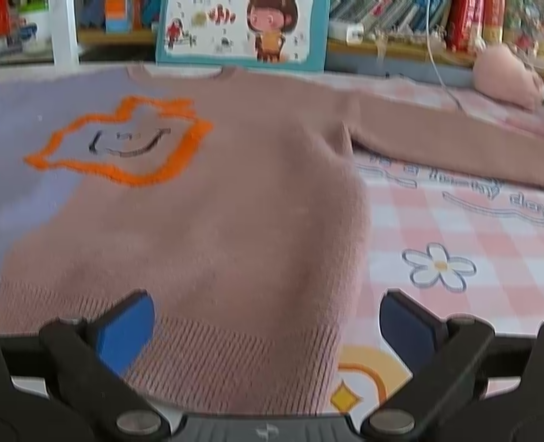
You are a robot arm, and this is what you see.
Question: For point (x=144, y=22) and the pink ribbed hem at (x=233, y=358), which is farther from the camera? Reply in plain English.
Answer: It would be point (x=144, y=22).

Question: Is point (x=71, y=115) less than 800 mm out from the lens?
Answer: yes

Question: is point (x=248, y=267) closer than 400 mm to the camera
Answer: yes

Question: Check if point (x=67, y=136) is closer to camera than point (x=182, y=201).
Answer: no

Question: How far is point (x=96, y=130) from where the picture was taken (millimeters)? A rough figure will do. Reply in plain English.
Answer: I'd say 355 mm.

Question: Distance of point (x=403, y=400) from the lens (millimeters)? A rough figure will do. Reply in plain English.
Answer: The depth is 63 mm.

